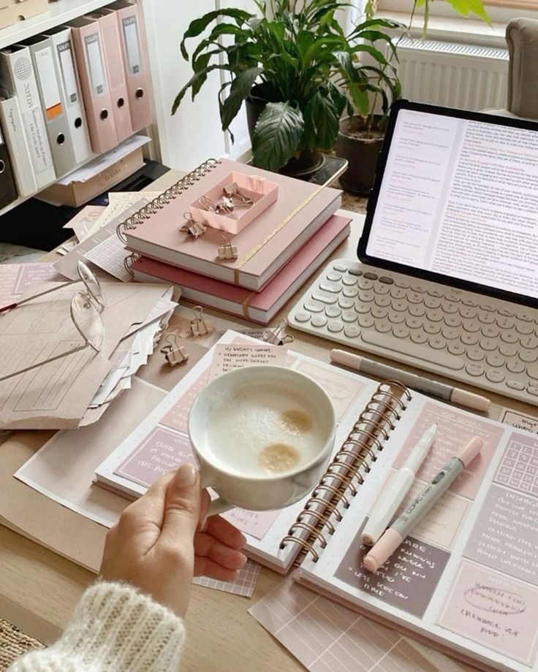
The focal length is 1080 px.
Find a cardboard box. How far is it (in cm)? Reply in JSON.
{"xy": [94, 182], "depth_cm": 250.2}
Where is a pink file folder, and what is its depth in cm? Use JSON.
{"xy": [95, 83], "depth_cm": 234.9}
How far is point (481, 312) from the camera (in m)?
1.472
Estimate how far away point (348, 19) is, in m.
3.308
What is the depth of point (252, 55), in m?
2.484
